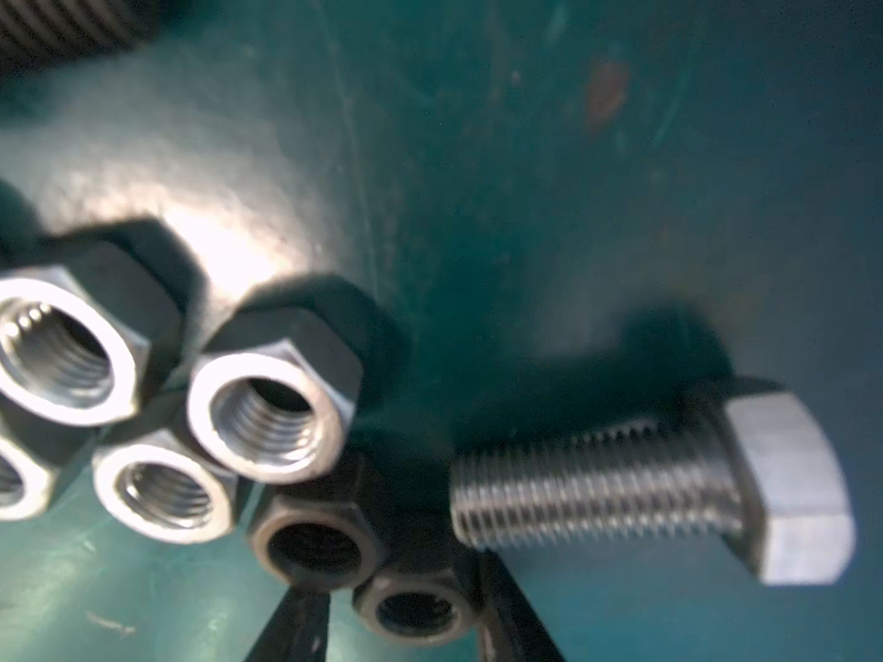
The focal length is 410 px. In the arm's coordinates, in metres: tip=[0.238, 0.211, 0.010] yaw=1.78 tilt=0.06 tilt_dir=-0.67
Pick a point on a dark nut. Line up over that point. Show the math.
Dark nut: at (326, 561)
Going straight down, the gripper lands at: (411, 594)
Gap right in the image: about -0.017 m
Gap up in the image: about 0.021 m
Image right, in the arm's axes = (cos(yaw), sin(yaw)) = (cos(1.78), sin(1.78)) = (-0.208, 0.978)
Image up, in the arm's axes = (-sin(yaw), cos(yaw)) = (-0.978, -0.208)
Move = gap right * image right + gap up * image up = -0.017 * (-0.208, 0.978) + 0.021 * (-0.978, -0.208) = (-0.017, -0.021) m
Goal = tip + move = (0.238, 0.211) + (-0.017, -0.021) = (0.221, 0.190) m
Length of the move = sqrt((-0.017)^2 + (-0.021)^2) = 0.027 m
Lined up to begin with (within 0.02 m)? 0.027 >= 0.02, so no
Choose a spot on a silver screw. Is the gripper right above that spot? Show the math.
Silver screw: at (738, 472)
Going straight down, the gripper lands at: (411, 594)
Gap right in the image: about 0.042 m
Gap up in the image: about 0.051 m
Image right, in the arm's axes = (cos(yaw), sin(yaw)) = (cos(1.78), sin(1.78)) = (-0.208, 0.978)
Image up, in the arm's axes = (-sin(yaw), cos(yaw)) = (-0.978, -0.208)
Move = gap right * image right + gap up * image up = 0.042 * (-0.208, 0.978) + 0.051 * (-0.978, -0.208) = (-0.059, 0.030) m
Goal = tip + move = (0.238, 0.211) + (-0.059, 0.030) = (0.179, 0.241) m
Length of the move = sqrt((-0.059)^2 + 0.030^2) = 0.066 m
Lined up (within 0.02 m)? 0.066 >= 0.02, so no
